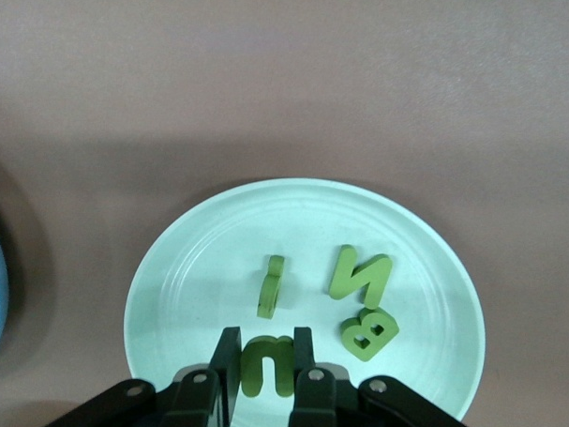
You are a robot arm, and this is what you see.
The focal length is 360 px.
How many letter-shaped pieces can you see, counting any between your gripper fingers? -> Four pieces
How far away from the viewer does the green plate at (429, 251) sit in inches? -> 7.5 in
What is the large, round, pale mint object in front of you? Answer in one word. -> Plate
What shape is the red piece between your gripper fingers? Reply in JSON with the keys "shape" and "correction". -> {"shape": "an arch, like a lowercase n", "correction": "The piece between the gripper fingers is green, not red."}
